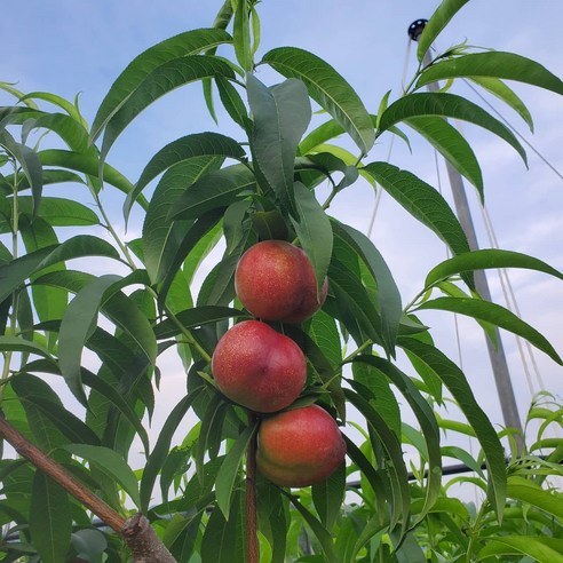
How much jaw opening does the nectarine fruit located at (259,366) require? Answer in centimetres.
6.3 cm
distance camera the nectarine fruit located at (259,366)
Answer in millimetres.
704 mm
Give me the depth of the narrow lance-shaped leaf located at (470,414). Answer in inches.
31.8 in
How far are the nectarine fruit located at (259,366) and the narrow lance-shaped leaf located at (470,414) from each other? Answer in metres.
0.193 m
